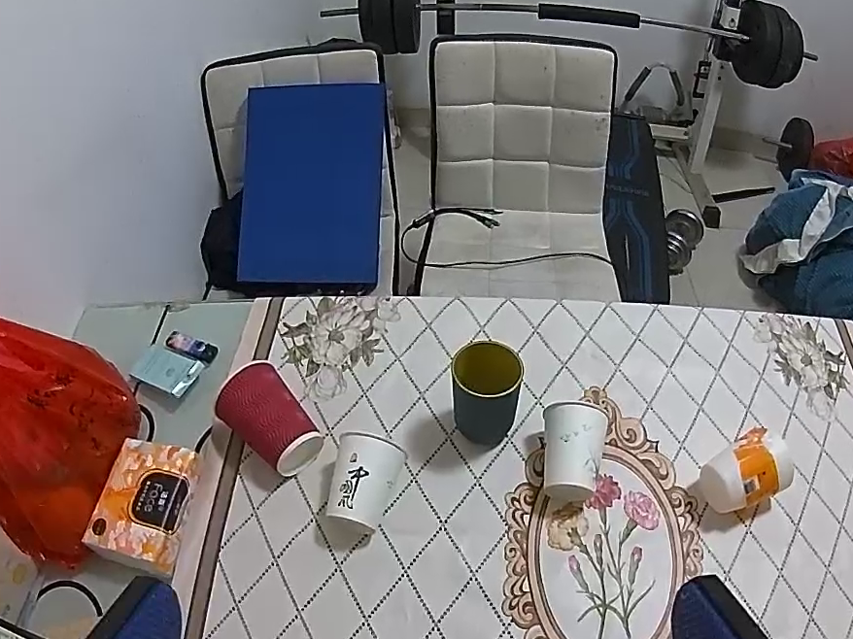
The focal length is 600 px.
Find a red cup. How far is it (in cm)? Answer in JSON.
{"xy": [255, 404], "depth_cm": 61.3}
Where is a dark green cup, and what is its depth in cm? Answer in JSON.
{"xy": [488, 373], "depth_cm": 62.5}
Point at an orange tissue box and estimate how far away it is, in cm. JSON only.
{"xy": [137, 518], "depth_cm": 56.4}
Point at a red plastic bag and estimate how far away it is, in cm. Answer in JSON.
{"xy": [34, 417], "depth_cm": 53.2}
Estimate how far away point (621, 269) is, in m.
1.630
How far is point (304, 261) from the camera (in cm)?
116.5
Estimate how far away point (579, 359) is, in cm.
71.7
